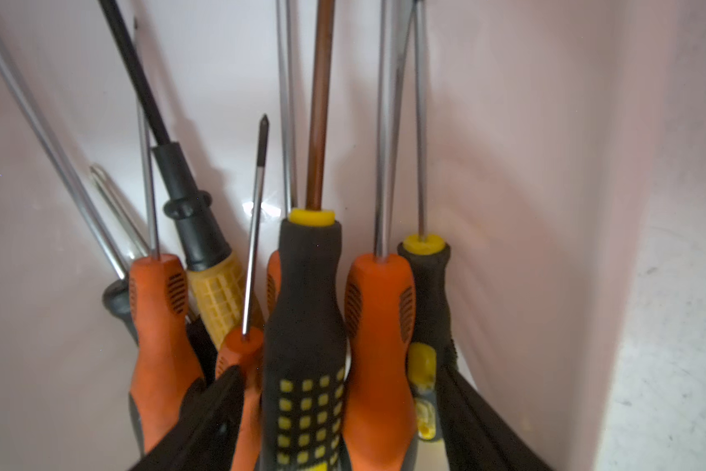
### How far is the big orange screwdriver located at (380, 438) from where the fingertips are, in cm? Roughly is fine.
Roughly 2 cm.

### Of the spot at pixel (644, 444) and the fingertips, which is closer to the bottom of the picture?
The spot at pixel (644, 444).

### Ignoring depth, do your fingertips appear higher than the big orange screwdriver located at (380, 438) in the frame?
Yes.

